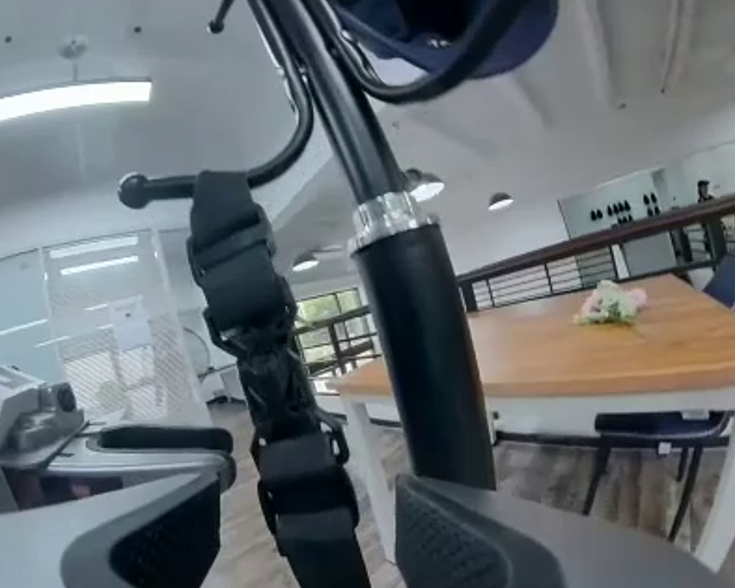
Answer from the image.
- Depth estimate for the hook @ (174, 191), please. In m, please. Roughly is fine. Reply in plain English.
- From where the picture was taken, the hook @ (174, 191) is about 0.14 m away.
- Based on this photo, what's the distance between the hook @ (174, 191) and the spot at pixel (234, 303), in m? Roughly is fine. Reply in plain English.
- The Euclidean distance from the hook @ (174, 191) to the spot at pixel (234, 303) measures 0.08 m.
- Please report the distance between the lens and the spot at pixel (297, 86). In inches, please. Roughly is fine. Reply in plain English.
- Along the camera's viewing axis, the spot at pixel (297, 86) is 6 in out.
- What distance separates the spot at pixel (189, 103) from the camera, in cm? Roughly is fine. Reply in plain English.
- In this image, the depth of the spot at pixel (189, 103) is roughly 220 cm.
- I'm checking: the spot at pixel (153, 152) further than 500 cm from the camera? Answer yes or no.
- no
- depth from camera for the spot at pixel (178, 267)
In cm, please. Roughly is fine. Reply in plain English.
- Relative to the camera, the spot at pixel (178, 267) sits at a depth of 258 cm.
